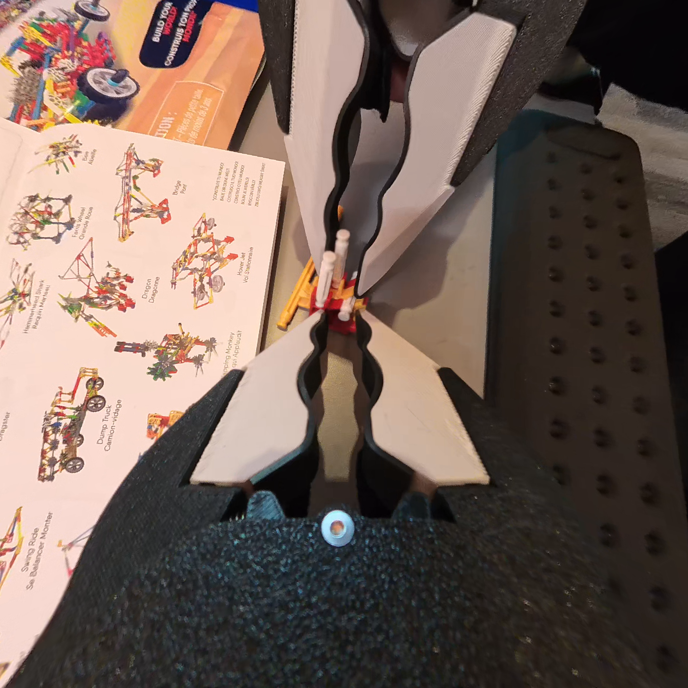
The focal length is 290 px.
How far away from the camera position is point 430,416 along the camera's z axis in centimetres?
7.9

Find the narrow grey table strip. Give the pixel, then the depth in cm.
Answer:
[439, 316], 17.6 cm

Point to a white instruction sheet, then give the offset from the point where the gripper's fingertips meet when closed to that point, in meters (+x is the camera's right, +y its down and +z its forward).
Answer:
[130, 279], offset (-0.109, -0.017, -0.005)

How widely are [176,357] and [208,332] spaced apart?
1.9 cm

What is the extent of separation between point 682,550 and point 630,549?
0.026m

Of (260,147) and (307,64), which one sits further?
(260,147)

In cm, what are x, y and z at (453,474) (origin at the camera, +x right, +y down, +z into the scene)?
(2.4, 2.9, 6.4)

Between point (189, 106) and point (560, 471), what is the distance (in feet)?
0.949

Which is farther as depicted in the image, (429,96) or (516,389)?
(516,389)

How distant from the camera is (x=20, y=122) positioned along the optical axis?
0.582 ft

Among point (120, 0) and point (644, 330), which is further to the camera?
point (120, 0)

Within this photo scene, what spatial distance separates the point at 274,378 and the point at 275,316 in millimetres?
82

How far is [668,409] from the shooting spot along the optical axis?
0.501ft

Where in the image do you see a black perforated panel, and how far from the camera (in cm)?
(580, 335), 16.0 cm

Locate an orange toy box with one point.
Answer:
(167,67)

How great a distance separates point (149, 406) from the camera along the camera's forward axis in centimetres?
13.4

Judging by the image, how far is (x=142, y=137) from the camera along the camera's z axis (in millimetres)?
165

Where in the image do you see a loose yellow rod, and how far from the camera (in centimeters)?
(294, 301), 16.5 centimeters

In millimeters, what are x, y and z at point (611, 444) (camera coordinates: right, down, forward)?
(134, 51, 145)

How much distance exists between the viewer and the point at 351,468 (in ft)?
0.490

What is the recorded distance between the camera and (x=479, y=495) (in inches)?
2.38

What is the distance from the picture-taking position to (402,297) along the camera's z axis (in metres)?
0.177
